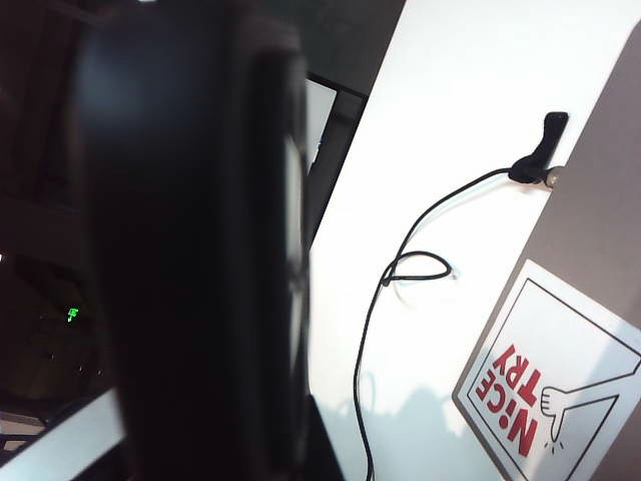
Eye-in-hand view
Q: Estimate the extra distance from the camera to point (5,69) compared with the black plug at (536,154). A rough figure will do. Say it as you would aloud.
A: Three hundred twenty-one centimetres.
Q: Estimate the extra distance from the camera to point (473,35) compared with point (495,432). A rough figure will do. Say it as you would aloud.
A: Twenty-one centimetres.
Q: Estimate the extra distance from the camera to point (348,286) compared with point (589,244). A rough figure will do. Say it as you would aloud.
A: Thirty-six centimetres.
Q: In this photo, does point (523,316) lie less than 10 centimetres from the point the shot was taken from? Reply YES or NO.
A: NO.
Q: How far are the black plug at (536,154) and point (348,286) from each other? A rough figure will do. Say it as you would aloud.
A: Thirty-two centimetres.
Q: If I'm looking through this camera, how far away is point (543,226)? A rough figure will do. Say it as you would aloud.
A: Twenty-four centimetres.
